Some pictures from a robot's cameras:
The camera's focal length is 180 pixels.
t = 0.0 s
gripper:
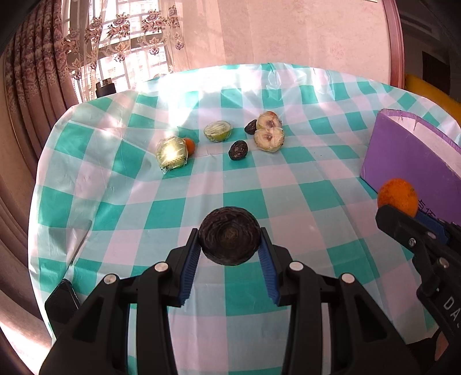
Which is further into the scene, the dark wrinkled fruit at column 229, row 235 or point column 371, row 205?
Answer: Point column 371, row 205.
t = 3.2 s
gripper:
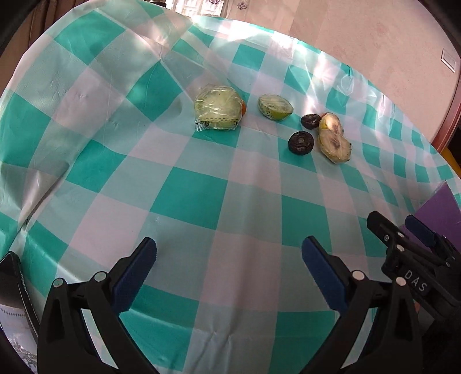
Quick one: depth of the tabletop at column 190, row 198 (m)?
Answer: 0.151 meters.
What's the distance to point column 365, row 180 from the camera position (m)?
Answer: 0.244 meters.
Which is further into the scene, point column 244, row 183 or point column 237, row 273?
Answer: Point column 244, row 183.
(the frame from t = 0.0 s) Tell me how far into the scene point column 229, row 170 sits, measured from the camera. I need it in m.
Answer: 0.300 meters.
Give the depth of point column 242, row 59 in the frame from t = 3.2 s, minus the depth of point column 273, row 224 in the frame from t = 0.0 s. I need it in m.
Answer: 0.080 meters.
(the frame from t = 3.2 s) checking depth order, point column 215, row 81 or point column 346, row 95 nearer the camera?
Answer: Point column 215, row 81.
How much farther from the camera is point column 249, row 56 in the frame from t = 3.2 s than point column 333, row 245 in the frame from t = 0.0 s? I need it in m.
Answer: 0.117 meters.
